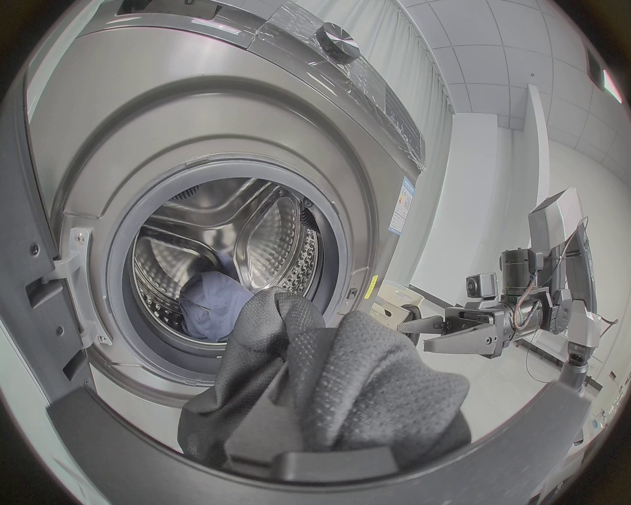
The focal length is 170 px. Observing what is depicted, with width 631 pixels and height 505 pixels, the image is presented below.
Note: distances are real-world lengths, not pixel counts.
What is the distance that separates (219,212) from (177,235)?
0.391ft

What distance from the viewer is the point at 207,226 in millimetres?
372

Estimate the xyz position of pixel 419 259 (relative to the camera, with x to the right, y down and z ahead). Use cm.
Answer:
(142.2, 10.2, 210.4)

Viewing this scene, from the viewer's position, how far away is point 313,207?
22.5cm

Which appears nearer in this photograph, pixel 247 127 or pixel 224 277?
pixel 247 127

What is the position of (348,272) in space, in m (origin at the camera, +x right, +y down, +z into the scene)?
(0.058, 0.034, 0.286)

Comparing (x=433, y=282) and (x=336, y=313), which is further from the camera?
(x=433, y=282)

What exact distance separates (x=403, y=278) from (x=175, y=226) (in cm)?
220.7

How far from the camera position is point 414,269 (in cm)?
212.5

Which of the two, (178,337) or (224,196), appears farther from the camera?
(224,196)

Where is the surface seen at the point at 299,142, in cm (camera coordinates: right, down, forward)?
(-1.7, -11.9, 16.6)

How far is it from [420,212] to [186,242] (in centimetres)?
201.5

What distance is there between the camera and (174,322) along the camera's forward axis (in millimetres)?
339

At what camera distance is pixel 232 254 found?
430mm

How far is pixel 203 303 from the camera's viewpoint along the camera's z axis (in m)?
0.340

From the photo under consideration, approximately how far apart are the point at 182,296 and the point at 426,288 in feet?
8.276

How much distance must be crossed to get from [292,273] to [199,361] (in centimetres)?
37.3

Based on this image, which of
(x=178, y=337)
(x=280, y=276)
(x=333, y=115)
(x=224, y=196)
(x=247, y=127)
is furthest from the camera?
(x=280, y=276)

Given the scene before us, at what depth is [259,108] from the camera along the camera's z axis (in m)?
0.129

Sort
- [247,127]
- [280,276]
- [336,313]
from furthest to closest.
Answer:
[280,276] > [336,313] > [247,127]

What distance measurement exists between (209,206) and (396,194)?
1.347ft

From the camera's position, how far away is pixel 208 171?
12.2cm

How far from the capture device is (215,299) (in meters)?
0.342
